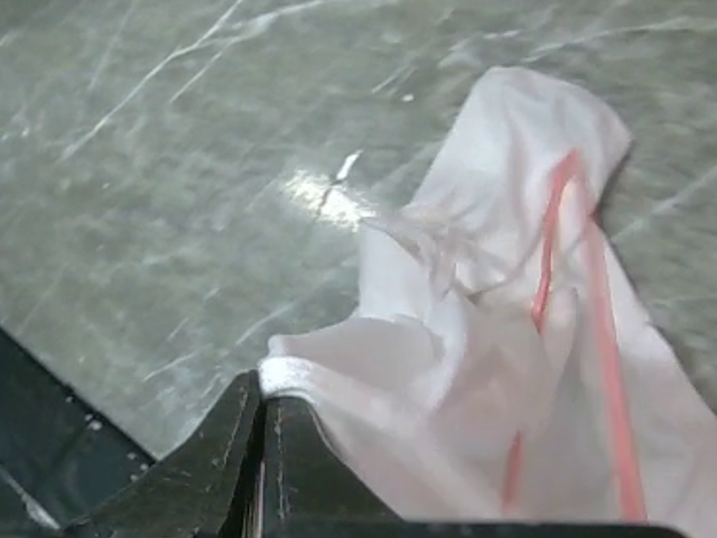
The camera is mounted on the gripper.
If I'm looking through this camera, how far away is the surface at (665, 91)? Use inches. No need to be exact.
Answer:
16 inches
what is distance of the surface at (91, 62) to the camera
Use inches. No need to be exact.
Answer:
21 inches
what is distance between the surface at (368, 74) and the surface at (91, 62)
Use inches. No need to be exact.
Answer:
8 inches
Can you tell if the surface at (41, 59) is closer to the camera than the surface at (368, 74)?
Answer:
nope
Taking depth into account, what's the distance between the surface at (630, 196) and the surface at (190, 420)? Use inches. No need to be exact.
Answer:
10 inches
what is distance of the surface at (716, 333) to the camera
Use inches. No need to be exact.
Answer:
14 inches
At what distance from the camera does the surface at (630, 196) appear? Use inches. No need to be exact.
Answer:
15 inches
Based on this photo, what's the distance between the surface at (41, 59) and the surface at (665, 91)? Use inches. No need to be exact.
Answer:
17 inches
